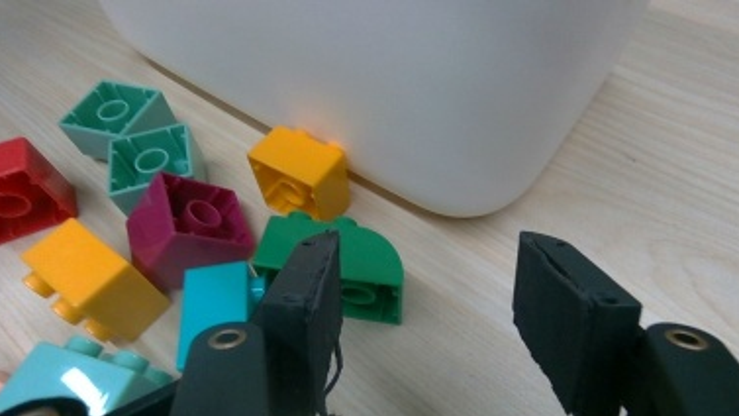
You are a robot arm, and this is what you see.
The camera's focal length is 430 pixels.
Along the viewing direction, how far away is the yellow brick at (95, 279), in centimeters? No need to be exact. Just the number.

13

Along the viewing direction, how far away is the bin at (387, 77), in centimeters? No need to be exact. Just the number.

12

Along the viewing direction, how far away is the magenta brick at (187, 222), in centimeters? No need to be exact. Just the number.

15

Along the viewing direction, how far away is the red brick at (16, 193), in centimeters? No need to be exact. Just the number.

16

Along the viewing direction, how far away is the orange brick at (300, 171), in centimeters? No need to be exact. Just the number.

15

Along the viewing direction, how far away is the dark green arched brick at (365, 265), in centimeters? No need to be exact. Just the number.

13

